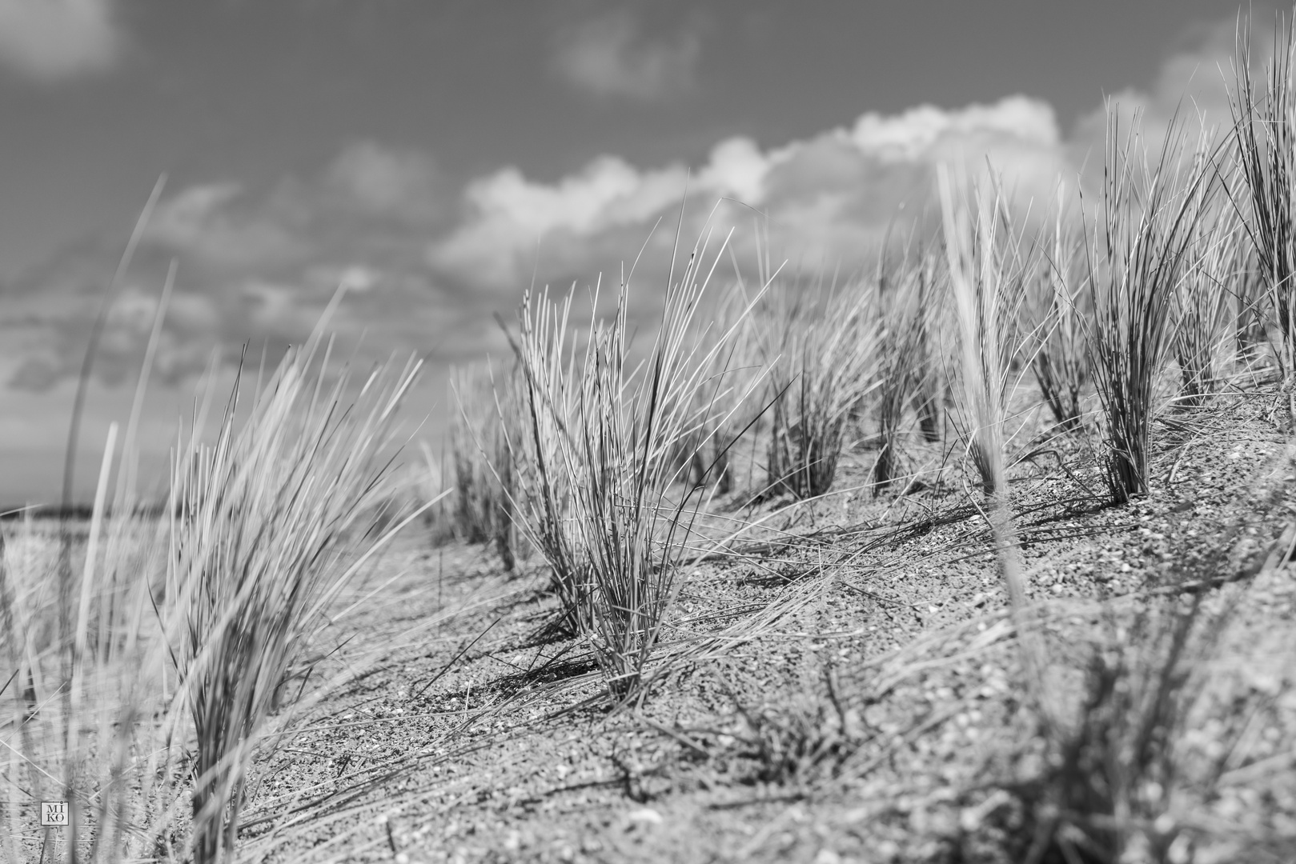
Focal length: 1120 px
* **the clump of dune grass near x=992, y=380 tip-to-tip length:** 0.45 m
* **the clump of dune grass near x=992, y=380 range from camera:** 0.95 m
